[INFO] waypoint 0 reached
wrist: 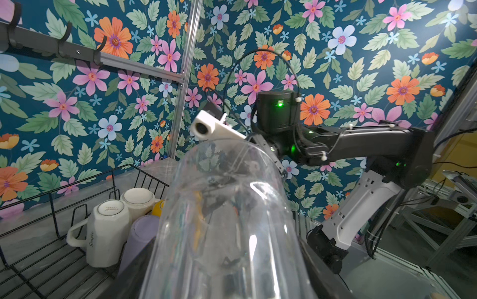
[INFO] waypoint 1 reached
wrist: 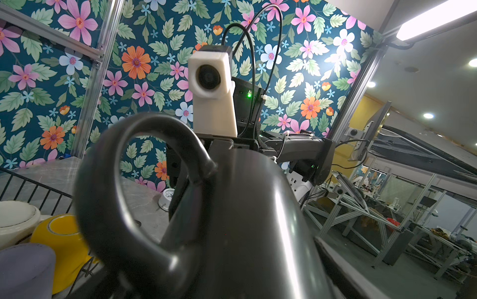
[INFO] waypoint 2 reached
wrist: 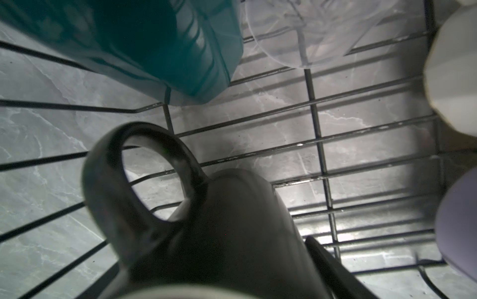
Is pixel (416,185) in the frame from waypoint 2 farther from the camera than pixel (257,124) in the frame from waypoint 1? No.
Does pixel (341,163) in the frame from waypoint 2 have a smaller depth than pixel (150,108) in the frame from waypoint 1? Yes.
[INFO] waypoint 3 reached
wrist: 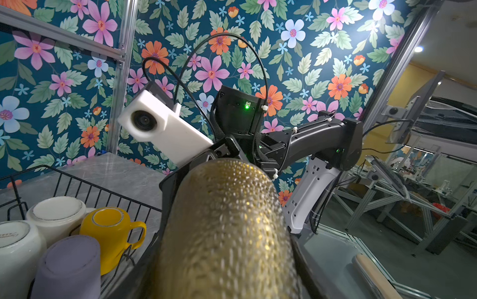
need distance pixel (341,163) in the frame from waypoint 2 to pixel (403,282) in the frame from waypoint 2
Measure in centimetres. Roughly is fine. 12 centimeters.
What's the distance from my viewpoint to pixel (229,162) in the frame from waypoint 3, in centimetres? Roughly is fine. 10 centimeters.
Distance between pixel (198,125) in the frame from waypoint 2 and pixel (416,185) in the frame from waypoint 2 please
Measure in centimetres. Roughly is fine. 19 centimeters.
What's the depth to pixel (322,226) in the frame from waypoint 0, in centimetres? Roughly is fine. 46 centimeters.
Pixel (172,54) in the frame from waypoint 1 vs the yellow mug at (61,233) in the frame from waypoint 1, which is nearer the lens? The yellow mug at (61,233) in the frame from waypoint 1.
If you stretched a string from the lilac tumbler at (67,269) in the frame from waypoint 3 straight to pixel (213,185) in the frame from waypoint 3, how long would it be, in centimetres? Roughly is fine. 26 centimeters.
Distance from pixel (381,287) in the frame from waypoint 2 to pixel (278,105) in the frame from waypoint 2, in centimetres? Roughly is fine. 18 centimeters.
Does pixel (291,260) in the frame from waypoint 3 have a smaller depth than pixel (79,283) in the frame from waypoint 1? Yes.
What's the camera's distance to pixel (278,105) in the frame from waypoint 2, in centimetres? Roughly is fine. 14 centimeters.
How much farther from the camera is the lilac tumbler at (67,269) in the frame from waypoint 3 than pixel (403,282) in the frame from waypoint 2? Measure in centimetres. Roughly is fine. 6 centimeters.
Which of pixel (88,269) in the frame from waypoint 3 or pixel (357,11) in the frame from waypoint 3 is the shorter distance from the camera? Pixel (88,269) in the frame from waypoint 3.
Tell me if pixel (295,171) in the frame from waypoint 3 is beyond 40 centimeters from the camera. Yes.
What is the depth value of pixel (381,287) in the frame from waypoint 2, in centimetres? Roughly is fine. 15 centimeters.
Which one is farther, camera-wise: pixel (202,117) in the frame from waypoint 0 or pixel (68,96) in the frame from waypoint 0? Pixel (68,96) in the frame from waypoint 0.
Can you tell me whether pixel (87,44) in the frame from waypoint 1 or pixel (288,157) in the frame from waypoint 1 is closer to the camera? Pixel (288,157) in the frame from waypoint 1.
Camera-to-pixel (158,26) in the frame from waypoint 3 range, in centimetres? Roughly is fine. 66 centimeters.
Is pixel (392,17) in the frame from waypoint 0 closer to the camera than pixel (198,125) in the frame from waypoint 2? No.
